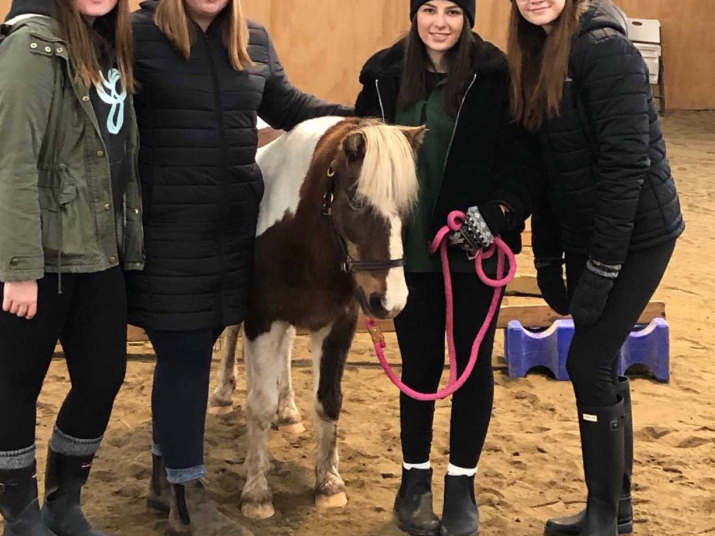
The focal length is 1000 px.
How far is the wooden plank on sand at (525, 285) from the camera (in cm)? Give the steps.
Edge pixels: (505, 291), (540, 294)
Actual size ≈ 16.5 cm
Size in pixels = √((540 − 505)² + (294 − 291)²) = 35 px
Depth = focal length × actual size / size in pixels = 1000 × 16.5 / 35 = 471.4 cm
